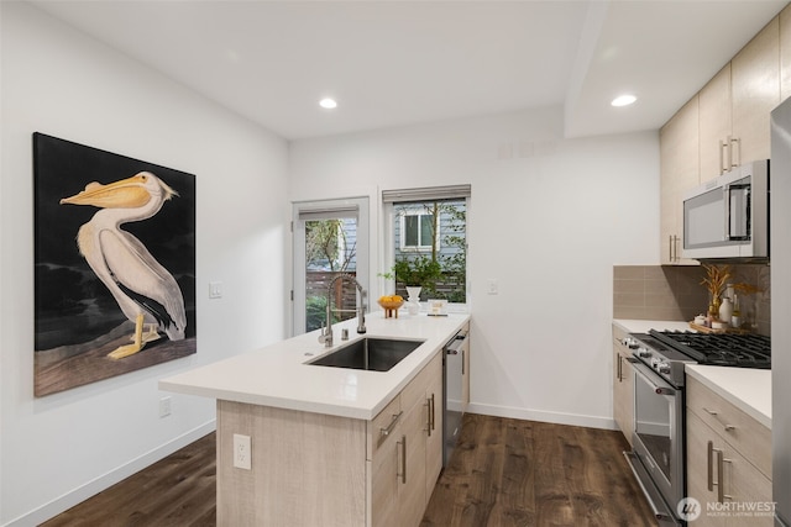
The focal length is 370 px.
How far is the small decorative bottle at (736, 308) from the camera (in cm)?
224.6
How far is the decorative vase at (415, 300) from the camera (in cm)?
330.1
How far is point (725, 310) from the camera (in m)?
2.303
